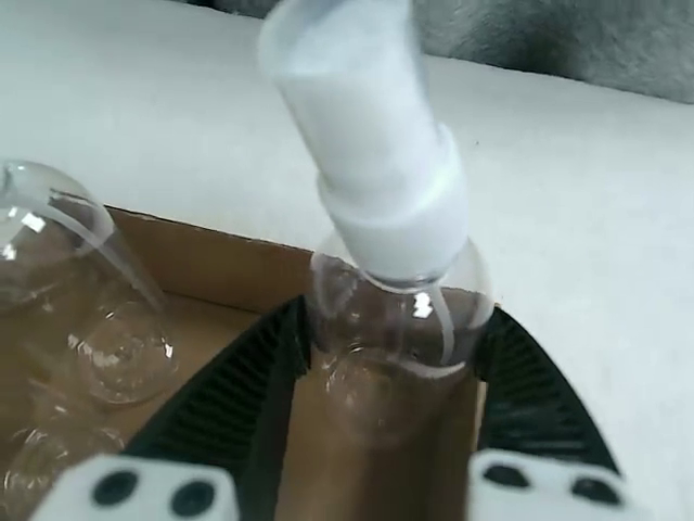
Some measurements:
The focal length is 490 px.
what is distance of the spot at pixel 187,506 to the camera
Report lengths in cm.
The depth is 7 centimeters.

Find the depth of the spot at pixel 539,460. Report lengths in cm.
Roughly 8 centimeters from the viewpoint.

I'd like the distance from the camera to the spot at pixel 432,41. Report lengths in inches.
Close to 11 inches.

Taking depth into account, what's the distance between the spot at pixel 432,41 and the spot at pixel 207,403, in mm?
Estimated: 238 millimeters.

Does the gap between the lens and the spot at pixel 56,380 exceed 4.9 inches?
Yep

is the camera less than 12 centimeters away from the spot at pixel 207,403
Yep

